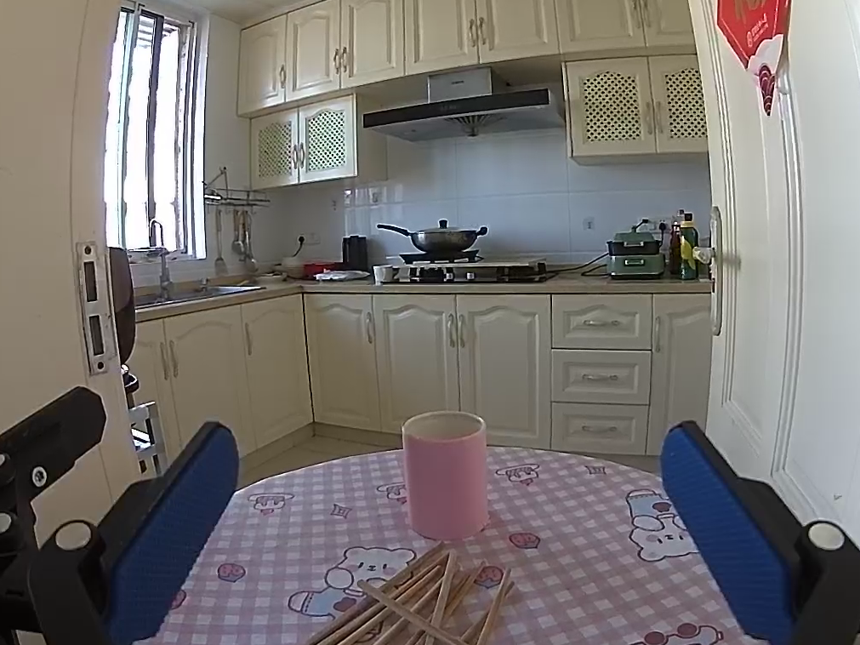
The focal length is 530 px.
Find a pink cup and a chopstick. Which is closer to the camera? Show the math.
Pink cup: at (443, 444), depth ≈ 45.1 cm
Chopstick: at (443, 636), depth ≈ 30.1 cm
Comparison: 30.1 < 45.1
Answer: chopstick
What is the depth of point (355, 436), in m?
2.461
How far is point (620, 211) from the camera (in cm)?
240.4
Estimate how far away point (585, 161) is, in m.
2.313
